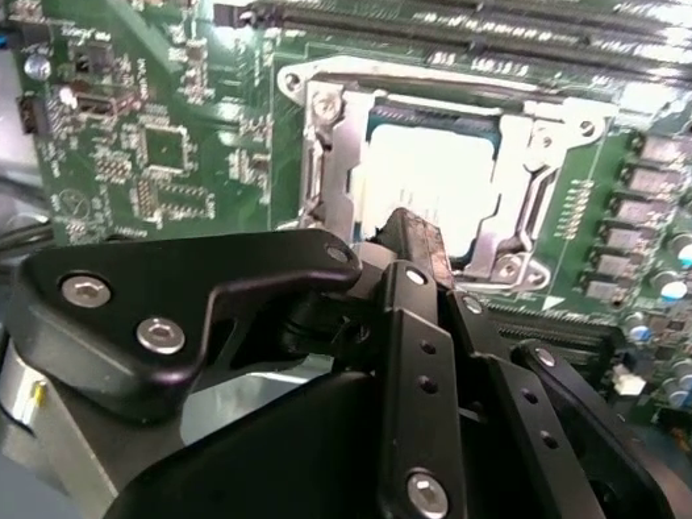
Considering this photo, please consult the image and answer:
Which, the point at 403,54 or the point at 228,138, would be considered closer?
the point at 403,54

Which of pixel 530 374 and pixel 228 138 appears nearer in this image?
pixel 530 374

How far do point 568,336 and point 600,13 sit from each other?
11.4cm

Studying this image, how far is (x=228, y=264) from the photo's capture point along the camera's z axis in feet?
0.32

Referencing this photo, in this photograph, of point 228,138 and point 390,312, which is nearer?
point 390,312

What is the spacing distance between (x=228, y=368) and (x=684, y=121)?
15.2 centimetres

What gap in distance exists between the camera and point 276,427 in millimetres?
74

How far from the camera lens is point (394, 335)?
0.09 m

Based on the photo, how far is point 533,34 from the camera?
0.15 m

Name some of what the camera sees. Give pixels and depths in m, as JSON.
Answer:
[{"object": "cpu", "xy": [416, 175], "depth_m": 0.171}]

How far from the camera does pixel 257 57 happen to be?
0.17 m

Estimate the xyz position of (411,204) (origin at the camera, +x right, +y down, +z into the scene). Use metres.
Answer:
(0.022, -0.018, 0.176)

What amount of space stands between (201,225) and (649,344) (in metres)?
0.18

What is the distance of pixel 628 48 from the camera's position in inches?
5.80

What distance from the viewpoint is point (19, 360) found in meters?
0.07

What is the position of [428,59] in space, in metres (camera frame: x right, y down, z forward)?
(0.025, -0.060, 0.158)

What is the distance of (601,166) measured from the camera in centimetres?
16.7
